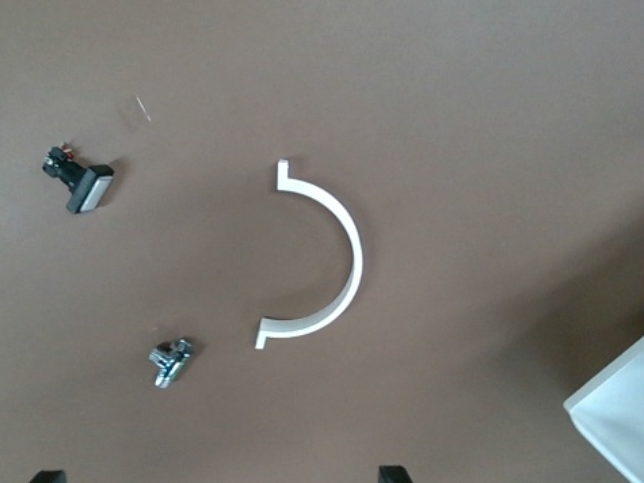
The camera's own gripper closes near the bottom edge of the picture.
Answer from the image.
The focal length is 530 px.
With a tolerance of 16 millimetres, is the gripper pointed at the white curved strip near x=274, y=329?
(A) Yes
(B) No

B

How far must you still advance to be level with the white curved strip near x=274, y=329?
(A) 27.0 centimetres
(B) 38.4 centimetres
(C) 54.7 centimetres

B

